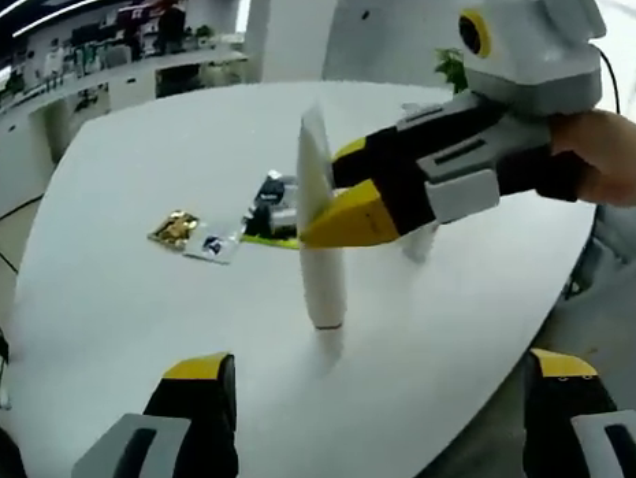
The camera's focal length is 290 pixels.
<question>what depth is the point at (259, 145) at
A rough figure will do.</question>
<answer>54cm</answer>
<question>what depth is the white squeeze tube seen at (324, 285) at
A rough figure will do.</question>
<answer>18cm</answer>
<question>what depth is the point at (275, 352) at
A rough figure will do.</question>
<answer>24cm</answer>
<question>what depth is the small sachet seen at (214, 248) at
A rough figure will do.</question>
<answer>32cm</answer>
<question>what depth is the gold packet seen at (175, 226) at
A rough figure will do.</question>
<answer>35cm</answer>
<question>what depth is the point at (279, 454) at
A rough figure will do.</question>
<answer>17cm</answer>
